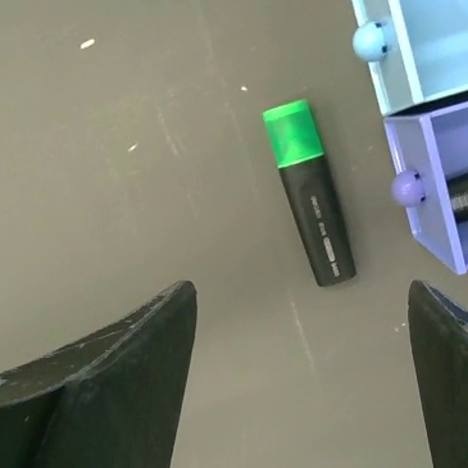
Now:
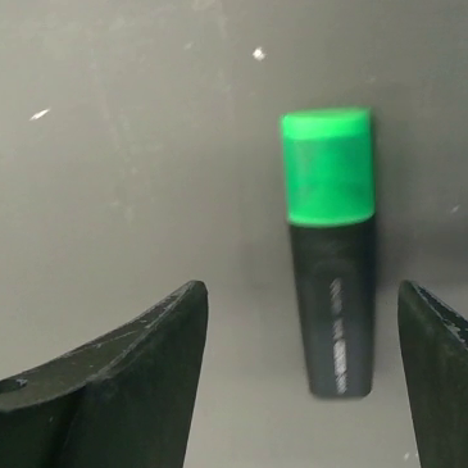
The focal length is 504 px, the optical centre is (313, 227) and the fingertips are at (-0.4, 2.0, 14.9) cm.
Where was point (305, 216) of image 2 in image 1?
[286, 161]
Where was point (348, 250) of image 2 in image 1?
[314, 174]
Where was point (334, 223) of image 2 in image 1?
[302, 160]
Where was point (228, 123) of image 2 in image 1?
[235, 128]
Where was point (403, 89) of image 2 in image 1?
[322, 86]
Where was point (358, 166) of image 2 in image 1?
[308, 127]
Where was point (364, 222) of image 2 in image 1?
[319, 157]
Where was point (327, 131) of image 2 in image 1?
[287, 111]
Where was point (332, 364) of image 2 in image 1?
[326, 255]
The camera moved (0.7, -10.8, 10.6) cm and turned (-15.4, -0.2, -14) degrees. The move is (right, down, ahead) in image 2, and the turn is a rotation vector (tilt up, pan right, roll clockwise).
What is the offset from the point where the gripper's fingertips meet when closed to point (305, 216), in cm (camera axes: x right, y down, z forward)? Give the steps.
Match in image 1: (286, 161)
Lens distortion: small
With the camera's turn undone = (286, 161) rotated by (15.4, 0.2, 14) degrees = (321, 11)
Disparity in y = 11 − 216 = -205 px
Pixels from centre = 11 − 227 = -216 px
Depth = (focal length × move down − pixels from centre × move ahead) / disparity = (504 × (-10.8) − (-216) × 10.6) / (-205) = (-5443.2 − (-2289.6)) / (-205) = -3153.6 / (-205) = 15.4 cm
Right of the camera = (x − centre x) × depth / focal length = (305 − 313) × 15.4 / 504 = -0.2 cm
Down from the camera = (y − centre y) × depth / focal length = (216 − 227) × 15.4 / 504 = -0.3 cm
Offset = (right, down, depth) − fingertips = (-0.2, -0.3, 15.4) − (-0.4, 2.0, 14.9) = (0.2, -2.3, 0.5) cm
Would closing now pinch that exact spot? no
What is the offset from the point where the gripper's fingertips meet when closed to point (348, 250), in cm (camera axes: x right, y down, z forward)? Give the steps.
Match in image 1: (314, 174)
Lens distortion: small
With the camera's turn undone = (314, 174) rotated by (15.4, 0.2, 14) degrees = (347, 33)
Disparity in y = 33 − 250 = -217 px
Pixels from centre = 33 − 227 = -194 px
Depth = (focal length × move down − pixels from centre × move ahead) / disparity = (504 × (-10.8) − (-194) × 10.6) / (-217) = (-5443.2 − (-2056.4)) / (-217) = -3386.8 / (-217) = 15.6 cm
Right of the camera = (x − centre x) × depth / focal length = (348 − 313) × 15.6 / 504 = 1.1 cm
Down from the camera = (y − centre y) × depth / focal length = (250 − 227) × 15.6 / 504 = 0.7 cm
Offset = (right, down, depth) − fingertips = (1.1, 0.7, 15.6) − (-0.4, 2.0, 14.9) = (1.5, -1.3, 0.7) cm
Would closing now pinch that exact spot? maybe
